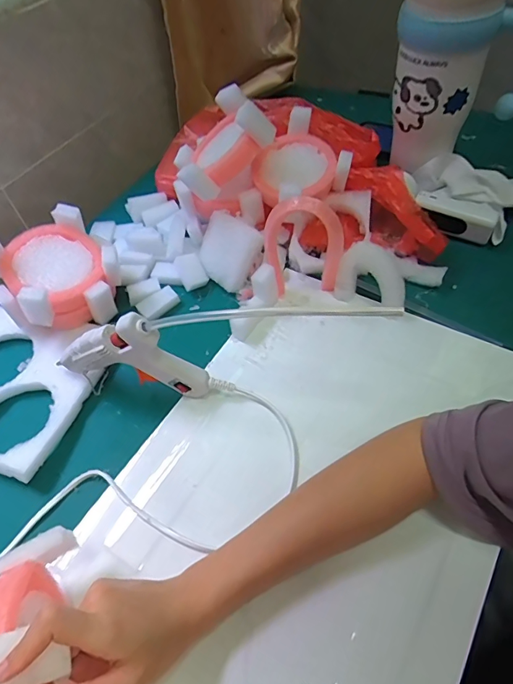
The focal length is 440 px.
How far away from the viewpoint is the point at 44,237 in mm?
485

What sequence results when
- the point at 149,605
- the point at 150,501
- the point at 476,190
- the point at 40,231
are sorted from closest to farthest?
the point at 149,605
the point at 150,501
the point at 40,231
the point at 476,190

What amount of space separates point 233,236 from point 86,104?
0.39m

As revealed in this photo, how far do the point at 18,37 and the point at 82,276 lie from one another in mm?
358

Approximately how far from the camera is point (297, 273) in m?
0.52

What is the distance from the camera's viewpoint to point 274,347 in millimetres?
463

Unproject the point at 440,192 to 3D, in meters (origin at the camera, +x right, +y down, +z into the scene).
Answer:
(0.228, -0.185, 0.541)

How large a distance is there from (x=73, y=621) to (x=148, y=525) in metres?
0.12

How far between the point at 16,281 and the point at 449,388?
1.493 ft

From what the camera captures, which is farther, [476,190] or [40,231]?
[476,190]

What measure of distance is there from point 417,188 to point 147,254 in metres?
0.36

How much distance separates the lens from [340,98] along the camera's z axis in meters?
0.78

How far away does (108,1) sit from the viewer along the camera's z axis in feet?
2.21

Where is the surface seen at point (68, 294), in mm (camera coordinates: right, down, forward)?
(-198, -50, 460)

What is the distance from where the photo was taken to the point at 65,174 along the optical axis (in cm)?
72.9

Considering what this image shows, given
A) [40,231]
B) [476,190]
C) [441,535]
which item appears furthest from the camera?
[476,190]

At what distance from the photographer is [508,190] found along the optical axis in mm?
540

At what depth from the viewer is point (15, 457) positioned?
1.292ft

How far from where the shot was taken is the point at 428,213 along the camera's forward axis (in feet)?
1.75

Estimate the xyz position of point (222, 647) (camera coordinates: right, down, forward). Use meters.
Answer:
(-0.025, 0.224, 0.320)

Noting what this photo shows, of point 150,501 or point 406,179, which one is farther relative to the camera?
point 406,179

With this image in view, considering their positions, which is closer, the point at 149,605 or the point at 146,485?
the point at 149,605

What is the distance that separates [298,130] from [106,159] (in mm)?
394
